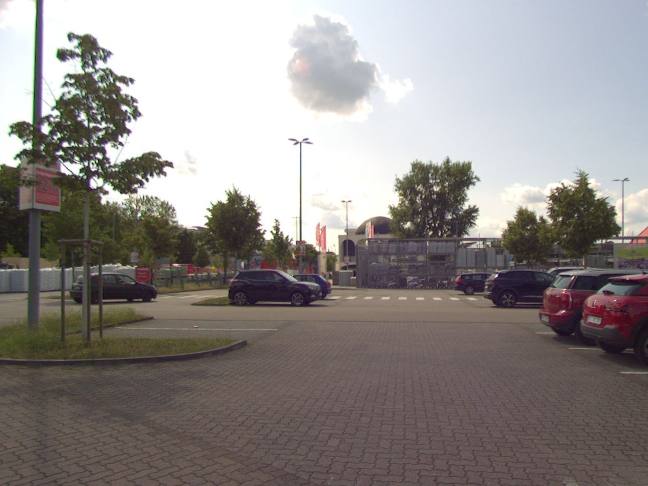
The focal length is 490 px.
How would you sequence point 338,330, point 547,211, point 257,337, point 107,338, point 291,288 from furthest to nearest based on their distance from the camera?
point 547,211 > point 291,288 > point 338,330 > point 257,337 > point 107,338

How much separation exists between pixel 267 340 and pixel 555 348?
19.9ft

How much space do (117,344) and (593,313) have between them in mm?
8741

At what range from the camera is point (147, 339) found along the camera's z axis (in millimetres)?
11539

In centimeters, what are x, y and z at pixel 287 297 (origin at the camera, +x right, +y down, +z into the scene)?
(-155, 233, 2183)

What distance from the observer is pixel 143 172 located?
30.3ft

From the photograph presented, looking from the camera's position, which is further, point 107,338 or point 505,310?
point 505,310

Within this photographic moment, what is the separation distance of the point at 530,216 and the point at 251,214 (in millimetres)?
19081

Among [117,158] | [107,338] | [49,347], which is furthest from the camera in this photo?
[107,338]

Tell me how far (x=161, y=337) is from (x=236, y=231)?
13803 millimetres

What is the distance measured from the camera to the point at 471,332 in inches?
486

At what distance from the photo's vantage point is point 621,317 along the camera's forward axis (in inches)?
294

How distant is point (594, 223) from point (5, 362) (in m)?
21.8

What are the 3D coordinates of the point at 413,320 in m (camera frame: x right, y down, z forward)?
(2.84, 2.37, 15.36)

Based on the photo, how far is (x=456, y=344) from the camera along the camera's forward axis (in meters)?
10.3

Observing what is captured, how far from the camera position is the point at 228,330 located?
13.3m

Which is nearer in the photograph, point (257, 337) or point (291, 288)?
point (257, 337)

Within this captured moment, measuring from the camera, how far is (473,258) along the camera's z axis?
45885mm

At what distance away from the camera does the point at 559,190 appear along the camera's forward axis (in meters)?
22.7

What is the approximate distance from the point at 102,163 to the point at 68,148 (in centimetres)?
69

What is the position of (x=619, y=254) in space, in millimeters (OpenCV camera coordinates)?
(27308, 1045, 43499)

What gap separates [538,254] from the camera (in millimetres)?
33258

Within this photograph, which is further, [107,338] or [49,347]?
[107,338]
